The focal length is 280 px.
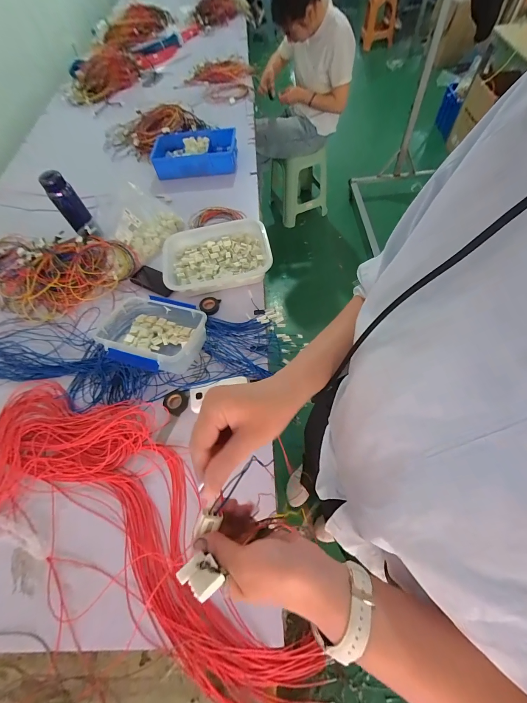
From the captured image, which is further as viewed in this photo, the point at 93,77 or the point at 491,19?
the point at 93,77

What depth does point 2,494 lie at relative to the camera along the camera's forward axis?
62.9 centimetres

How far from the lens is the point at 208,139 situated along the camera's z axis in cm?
114.7

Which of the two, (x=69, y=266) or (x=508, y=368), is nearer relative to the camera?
(x=508, y=368)

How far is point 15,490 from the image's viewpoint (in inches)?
24.90

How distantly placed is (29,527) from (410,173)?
254.1 centimetres

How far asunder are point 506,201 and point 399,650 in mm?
332

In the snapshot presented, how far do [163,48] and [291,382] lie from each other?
255.9cm

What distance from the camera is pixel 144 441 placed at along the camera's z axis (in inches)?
26.47

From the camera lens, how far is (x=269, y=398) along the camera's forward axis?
0.27 metres

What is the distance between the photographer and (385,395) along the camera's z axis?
0.778 feet

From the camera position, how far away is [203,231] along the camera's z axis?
0.90 meters

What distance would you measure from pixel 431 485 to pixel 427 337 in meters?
0.11

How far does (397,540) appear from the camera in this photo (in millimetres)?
216

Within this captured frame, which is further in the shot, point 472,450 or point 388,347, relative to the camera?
point 388,347

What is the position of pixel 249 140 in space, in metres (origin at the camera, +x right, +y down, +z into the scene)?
(-0.061, -0.901, 1.217)

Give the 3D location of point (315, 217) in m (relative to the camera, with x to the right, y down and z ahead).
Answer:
(0.366, -0.935, 1.987)

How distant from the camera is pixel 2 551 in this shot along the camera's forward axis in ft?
1.91

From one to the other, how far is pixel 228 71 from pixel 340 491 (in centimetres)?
210.5

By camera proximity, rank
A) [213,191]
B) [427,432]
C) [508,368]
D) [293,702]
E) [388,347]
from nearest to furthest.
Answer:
[508,368]
[427,432]
[388,347]
[293,702]
[213,191]

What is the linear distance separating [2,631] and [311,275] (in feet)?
6.08

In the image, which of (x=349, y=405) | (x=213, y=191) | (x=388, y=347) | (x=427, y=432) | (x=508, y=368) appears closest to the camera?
(x=508, y=368)

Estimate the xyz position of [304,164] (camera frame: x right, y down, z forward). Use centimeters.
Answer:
(24.4, -111.5, 169.3)
